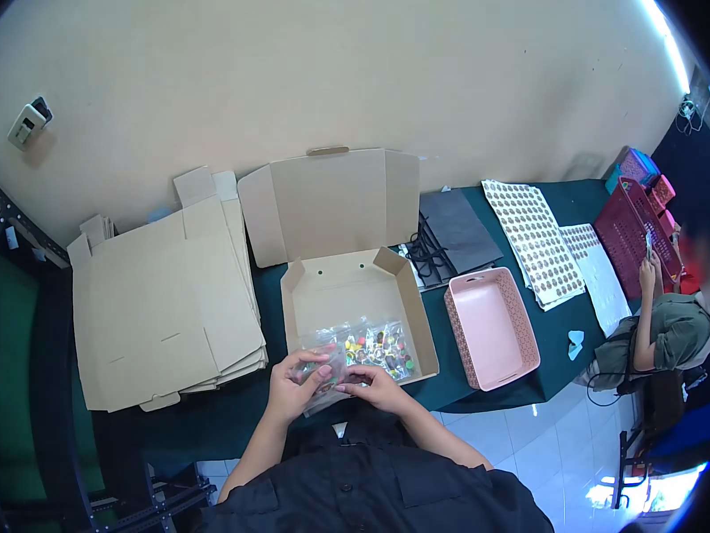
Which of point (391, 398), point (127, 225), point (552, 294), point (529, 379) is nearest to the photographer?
point (391, 398)

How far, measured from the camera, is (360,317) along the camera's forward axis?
711 millimetres

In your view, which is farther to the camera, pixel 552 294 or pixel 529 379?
pixel 552 294

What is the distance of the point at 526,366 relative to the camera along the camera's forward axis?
64.8 cm

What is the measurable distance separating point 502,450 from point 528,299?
113.3 cm

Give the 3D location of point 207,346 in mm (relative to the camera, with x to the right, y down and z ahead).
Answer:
(-256, 140, 410)

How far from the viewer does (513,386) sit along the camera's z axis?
681 mm

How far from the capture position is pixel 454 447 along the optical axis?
35.2 cm

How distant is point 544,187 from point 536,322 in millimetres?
747

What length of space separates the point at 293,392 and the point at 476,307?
0.664 meters

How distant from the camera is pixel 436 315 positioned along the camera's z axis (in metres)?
0.751

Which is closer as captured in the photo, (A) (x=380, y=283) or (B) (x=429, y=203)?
(A) (x=380, y=283)

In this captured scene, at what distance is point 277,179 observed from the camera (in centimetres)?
65.6

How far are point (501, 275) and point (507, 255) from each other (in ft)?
0.333

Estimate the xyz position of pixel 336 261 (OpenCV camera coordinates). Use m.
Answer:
(-0.054, -0.014, 0.805)

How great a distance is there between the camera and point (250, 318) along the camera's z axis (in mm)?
450

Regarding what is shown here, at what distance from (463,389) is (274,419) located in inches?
21.78

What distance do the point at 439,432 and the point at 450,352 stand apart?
359mm

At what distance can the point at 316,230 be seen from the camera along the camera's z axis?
770mm

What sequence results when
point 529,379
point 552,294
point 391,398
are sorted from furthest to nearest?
point 552,294, point 529,379, point 391,398

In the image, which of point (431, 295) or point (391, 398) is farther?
point (431, 295)

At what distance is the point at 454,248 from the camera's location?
800 mm

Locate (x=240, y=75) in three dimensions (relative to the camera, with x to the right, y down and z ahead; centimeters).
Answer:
(-29.5, -51.7, 54.9)
